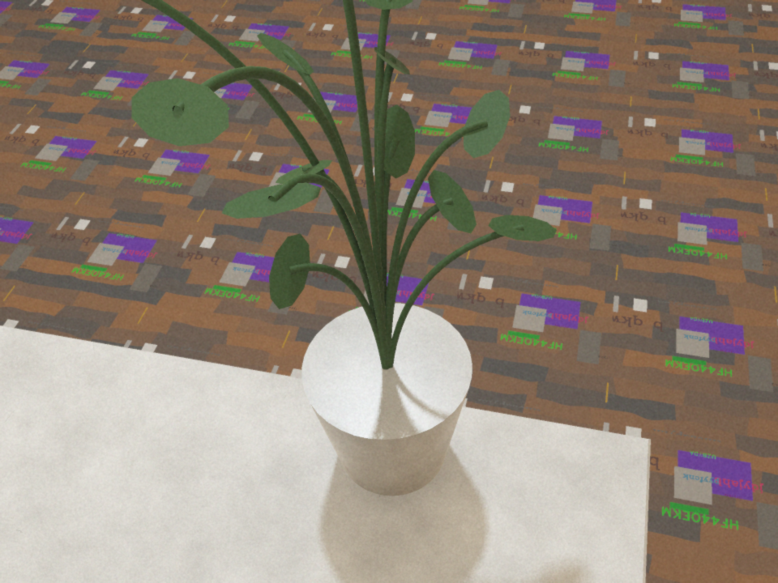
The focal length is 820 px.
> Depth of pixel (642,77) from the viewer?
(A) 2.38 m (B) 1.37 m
A
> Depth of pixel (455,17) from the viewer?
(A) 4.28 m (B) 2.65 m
B
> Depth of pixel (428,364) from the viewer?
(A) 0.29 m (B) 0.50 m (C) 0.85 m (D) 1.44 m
B
